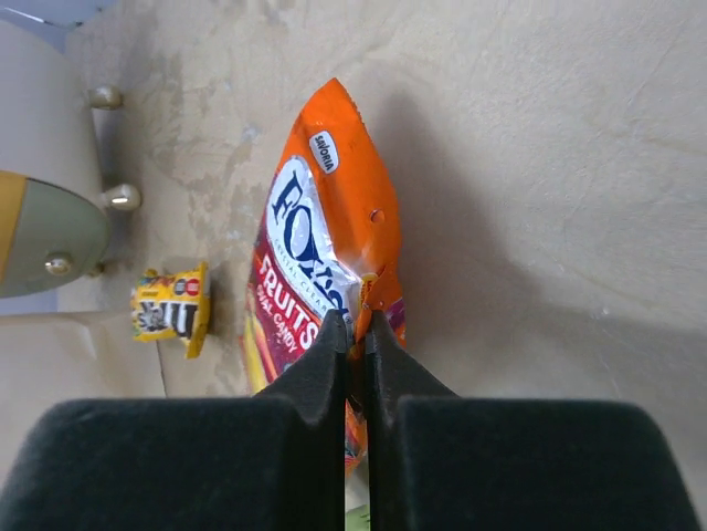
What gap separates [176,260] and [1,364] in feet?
0.467

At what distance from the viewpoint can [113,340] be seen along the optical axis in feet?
1.222

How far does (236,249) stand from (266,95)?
10.0cm

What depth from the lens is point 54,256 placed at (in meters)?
0.412

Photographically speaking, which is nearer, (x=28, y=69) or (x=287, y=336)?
(x=287, y=336)

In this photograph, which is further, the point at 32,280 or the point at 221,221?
the point at 32,280

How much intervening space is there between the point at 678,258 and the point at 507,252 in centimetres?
5.1

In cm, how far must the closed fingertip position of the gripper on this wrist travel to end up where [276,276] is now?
4.3

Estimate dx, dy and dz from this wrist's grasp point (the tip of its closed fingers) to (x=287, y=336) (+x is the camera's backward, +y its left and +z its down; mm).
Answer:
(-19, 27, 10)

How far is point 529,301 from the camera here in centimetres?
15.1

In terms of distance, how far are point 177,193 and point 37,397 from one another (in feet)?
0.614

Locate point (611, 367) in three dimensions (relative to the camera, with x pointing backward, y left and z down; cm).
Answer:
(-13.3, -7.8, 3.0)

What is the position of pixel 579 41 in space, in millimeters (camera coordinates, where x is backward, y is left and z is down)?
(-138, -70, -74)

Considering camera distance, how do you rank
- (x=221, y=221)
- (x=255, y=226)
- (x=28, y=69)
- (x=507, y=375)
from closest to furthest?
(x=507, y=375), (x=255, y=226), (x=221, y=221), (x=28, y=69)

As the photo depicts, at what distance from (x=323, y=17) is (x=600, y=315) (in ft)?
0.650

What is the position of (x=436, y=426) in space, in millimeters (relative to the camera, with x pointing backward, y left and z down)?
(-33, -6, 12)

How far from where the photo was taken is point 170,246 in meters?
0.370

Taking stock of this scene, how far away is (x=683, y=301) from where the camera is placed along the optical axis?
12.0 centimetres

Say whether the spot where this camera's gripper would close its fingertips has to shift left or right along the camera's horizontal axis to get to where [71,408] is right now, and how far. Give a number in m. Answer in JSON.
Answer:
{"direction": "left", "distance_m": 0.022}

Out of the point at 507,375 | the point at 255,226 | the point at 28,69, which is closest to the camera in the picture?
the point at 507,375

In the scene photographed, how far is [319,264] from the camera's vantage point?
0.151m

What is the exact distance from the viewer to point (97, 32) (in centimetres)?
52.2

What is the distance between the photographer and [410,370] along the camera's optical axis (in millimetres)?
92

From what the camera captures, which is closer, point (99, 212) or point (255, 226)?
point (255, 226)

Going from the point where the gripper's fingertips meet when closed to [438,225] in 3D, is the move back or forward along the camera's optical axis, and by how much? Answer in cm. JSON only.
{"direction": "forward", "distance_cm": 2.8}

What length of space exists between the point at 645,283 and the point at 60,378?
0.389 metres

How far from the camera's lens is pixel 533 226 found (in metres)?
0.150
